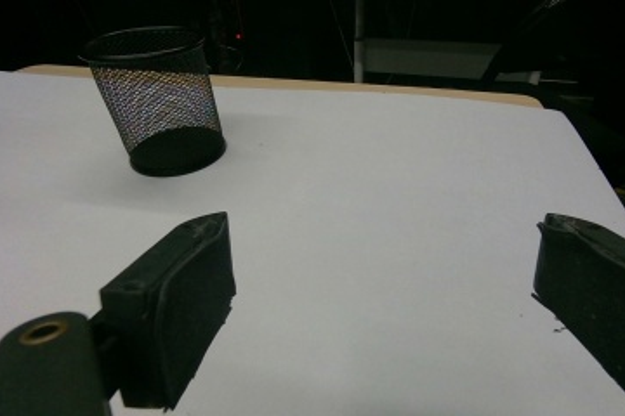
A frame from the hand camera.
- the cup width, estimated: 3.0 inches
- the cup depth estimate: 11.0 inches
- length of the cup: 5.0 inches
